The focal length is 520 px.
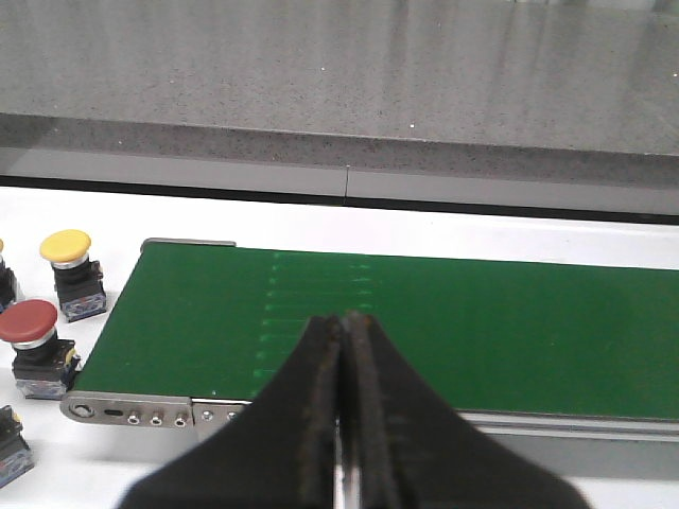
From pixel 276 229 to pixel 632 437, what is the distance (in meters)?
0.379

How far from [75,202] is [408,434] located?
61.5cm

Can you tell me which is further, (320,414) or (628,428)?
(628,428)

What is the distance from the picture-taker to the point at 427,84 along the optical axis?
68.5cm

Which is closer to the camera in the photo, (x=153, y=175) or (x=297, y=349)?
(x=297, y=349)

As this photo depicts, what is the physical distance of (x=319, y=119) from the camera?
23.04 inches

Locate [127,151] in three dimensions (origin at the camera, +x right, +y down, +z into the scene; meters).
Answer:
(-0.238, -0.089, 0.586)

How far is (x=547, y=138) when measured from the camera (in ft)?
1.893

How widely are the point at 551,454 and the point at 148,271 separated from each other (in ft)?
1.101

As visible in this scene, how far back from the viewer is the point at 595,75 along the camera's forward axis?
74.3 cm

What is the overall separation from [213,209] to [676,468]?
491 millimetres

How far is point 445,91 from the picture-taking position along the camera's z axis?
669mm

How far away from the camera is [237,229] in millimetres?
575

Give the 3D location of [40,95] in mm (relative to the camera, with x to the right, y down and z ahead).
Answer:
(-337, -152, 591)

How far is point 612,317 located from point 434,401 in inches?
14.78

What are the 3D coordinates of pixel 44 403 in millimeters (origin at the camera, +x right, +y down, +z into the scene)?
(-223, 130, 394)

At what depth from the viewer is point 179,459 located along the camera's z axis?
64 millimetres

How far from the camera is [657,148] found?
0.570 m

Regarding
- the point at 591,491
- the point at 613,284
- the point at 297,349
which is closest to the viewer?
the point at 297,349

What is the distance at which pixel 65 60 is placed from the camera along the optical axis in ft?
2.220

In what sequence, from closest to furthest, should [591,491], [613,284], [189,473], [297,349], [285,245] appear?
[189,473]
[297,349]
[591,491]
[613,284]
[285,245]

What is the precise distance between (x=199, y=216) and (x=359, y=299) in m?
0.263

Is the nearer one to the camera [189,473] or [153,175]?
[189,473]
